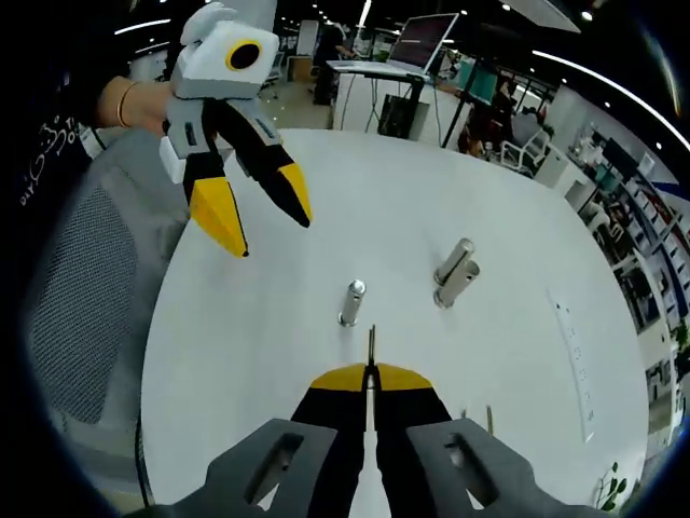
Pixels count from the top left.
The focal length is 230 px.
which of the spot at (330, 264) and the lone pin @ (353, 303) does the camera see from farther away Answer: spot at (330, 264)
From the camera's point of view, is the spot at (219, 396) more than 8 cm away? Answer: yes
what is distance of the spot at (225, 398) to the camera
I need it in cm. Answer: 14.9
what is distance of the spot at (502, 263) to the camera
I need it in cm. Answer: 31.3
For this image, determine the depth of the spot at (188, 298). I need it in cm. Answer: 19.4
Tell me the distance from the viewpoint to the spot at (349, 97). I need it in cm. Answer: 157.8
